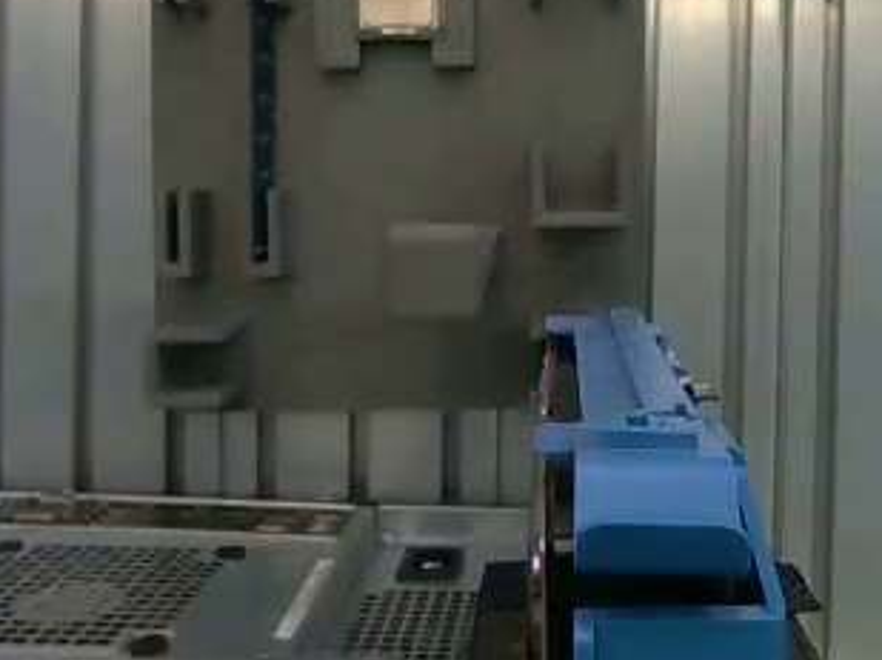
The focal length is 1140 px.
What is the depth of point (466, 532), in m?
0.470
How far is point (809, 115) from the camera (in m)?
0.483
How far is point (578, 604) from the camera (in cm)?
11.9
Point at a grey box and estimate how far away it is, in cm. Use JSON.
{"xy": [403, 78], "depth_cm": 47.5}
